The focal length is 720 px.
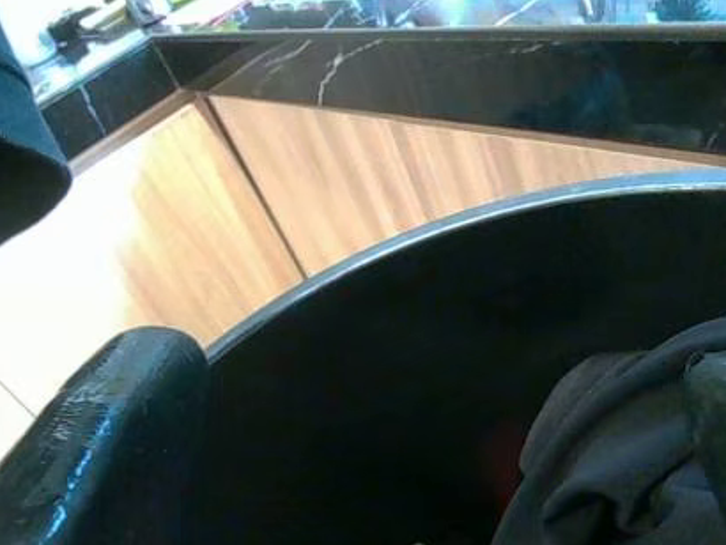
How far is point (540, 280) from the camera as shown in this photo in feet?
0.800

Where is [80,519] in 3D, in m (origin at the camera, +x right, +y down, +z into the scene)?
(-0.025, 0.022, 0.062)

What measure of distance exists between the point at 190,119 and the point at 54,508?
1177mm

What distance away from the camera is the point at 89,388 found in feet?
0.250

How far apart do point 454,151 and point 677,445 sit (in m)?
0.573

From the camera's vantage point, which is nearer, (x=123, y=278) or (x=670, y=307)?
(x=670, y=307)

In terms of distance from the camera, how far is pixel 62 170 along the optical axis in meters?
0.207

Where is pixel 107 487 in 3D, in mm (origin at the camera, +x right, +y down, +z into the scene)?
(-24, 20, 67)

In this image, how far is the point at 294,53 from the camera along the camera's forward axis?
871 millimetres

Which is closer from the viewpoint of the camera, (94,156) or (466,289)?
(466,289)

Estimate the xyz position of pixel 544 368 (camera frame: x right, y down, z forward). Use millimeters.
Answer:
(68, 37, 268)

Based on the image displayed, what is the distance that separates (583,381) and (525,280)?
46 millimetres

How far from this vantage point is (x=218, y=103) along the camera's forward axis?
3.625ft

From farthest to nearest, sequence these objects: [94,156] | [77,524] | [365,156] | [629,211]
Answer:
1. [94,156]
2. [365,156]
3. [629,211]
4. [77,524]

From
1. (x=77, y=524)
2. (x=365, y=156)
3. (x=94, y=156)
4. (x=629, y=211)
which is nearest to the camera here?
(x=77, y=524)

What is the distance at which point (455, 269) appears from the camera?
24.3cm

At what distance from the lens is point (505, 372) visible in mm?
272

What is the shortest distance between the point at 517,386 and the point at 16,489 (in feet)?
0.760

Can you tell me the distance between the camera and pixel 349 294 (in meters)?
0.247

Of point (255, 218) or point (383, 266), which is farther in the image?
point (255, 218)

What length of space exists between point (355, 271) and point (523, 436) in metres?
0.100

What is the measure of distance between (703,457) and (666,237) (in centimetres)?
13.6

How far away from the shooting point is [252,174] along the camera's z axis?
1.178m
